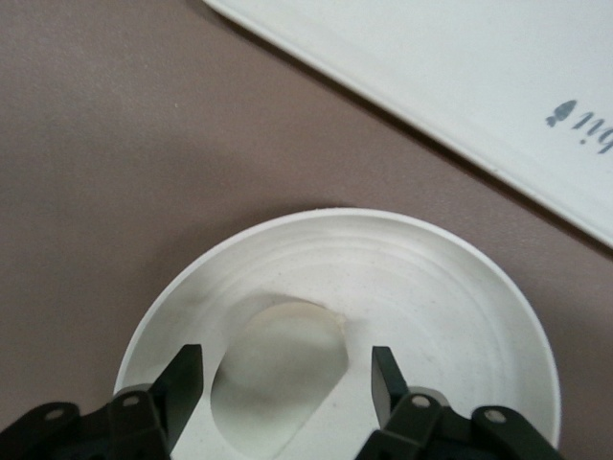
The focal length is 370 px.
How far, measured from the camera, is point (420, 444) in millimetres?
87

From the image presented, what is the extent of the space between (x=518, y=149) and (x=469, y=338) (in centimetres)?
9.1

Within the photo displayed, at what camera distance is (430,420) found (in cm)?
10.2

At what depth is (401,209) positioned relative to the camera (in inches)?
6.70

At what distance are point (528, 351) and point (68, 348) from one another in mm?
206

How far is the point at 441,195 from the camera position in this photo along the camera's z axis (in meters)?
0.170

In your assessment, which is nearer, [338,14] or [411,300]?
[338,14]

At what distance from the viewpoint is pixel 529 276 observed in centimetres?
17.8

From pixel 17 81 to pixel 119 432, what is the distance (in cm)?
14.7

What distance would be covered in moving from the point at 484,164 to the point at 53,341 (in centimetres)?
21.0

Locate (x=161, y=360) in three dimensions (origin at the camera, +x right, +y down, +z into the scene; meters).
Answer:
(-0.063, 0.054, 0.158)

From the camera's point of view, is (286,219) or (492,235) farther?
(492,235)

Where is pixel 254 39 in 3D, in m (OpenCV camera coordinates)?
(-0.024, -0.083, 0.158)

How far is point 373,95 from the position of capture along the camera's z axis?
0.161 meters

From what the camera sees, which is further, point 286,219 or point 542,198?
point 542,198

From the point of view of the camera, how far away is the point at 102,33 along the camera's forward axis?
15.3cm

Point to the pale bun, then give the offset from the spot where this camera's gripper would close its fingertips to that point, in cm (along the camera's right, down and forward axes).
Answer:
(278, 364), offset (-0.3, -0.8, -0.9)

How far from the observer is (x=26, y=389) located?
0.549 feet
